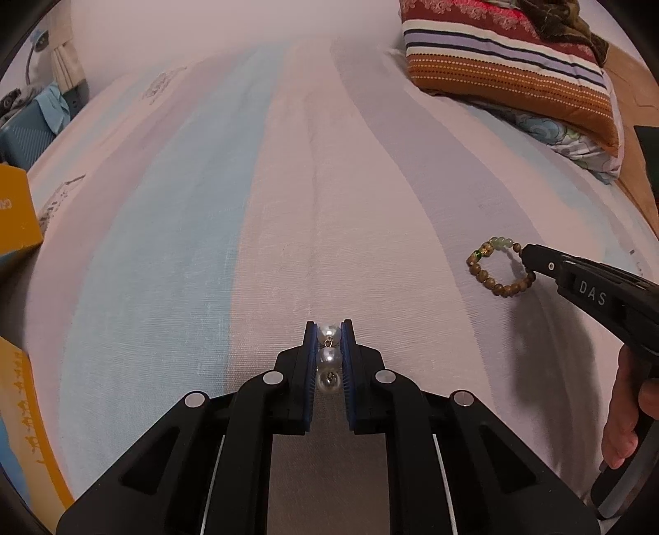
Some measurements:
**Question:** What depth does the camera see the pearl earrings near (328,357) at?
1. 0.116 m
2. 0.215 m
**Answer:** 1.

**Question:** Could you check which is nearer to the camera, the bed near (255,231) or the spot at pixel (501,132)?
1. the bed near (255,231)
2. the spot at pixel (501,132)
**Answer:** 1.

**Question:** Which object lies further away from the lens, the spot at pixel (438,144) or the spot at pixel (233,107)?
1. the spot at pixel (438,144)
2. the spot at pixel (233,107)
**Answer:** 2.

